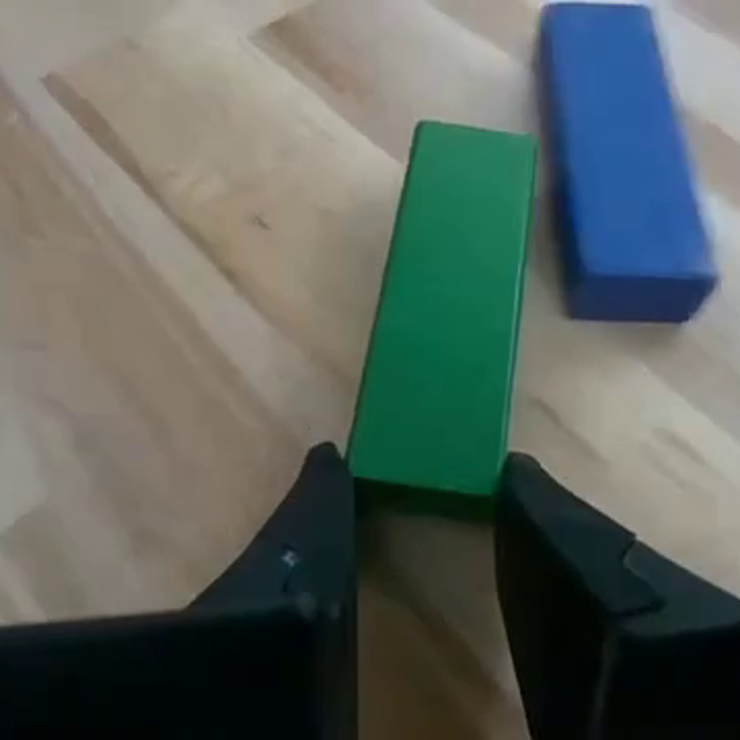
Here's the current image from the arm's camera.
Looking at the picture, what's the actual width of the green block at (428, 438), in centimeters? Digits only.
2.0

Range to the green block at (428, 438), in centimeters? Digits only.
9.2

